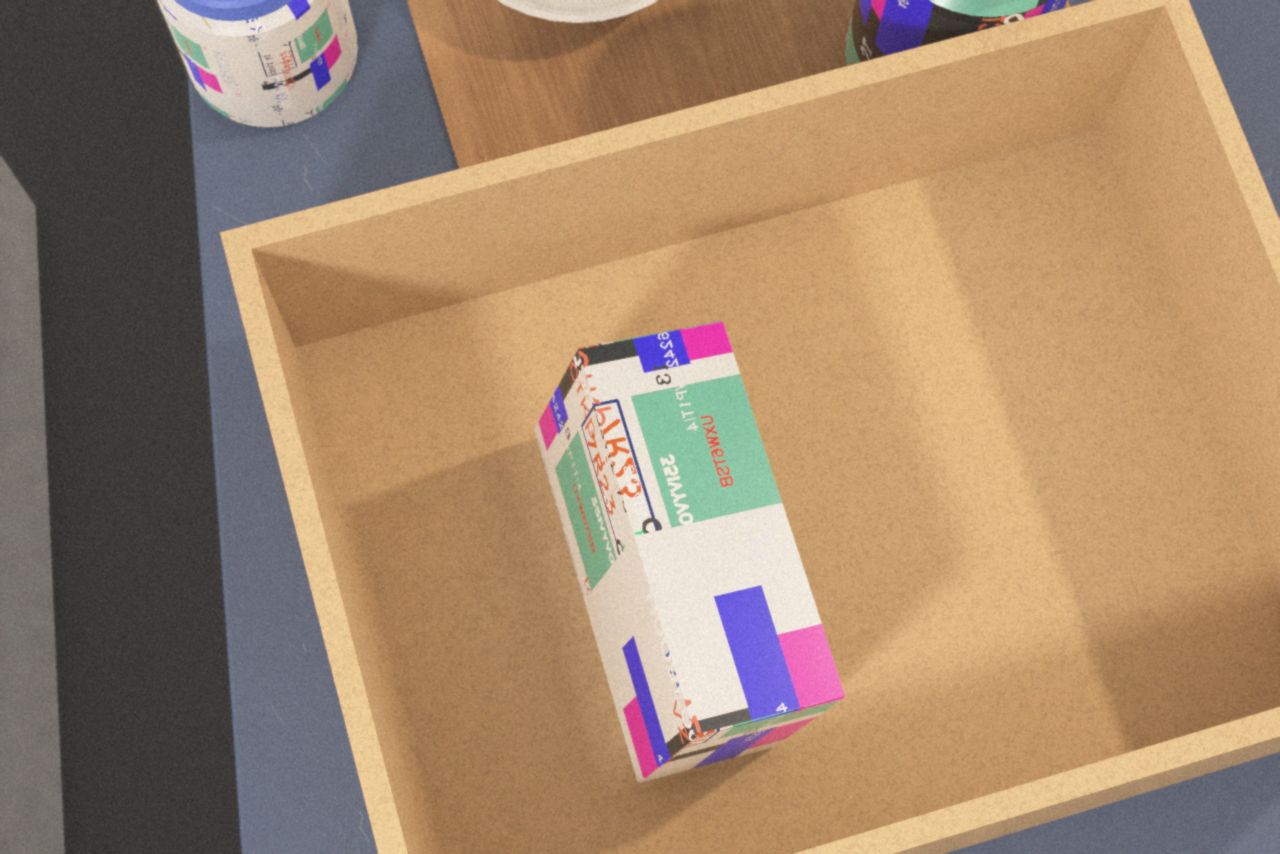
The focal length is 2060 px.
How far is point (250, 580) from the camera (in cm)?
88.7
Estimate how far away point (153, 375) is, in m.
1.63
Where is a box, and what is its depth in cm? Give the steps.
Position in the image: (684, 551)
Opposite edges: (623, 339), (745, 754)
Apparent span = sqrt((745 - 623)**2 + (754 - 339)**2) = 433 px
Actual span ~ 17.6 cm
Distance = focal length * actual span / apparent span = 2060 * 17.6 / 433 = 83.7 cm
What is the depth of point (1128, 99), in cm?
90.6
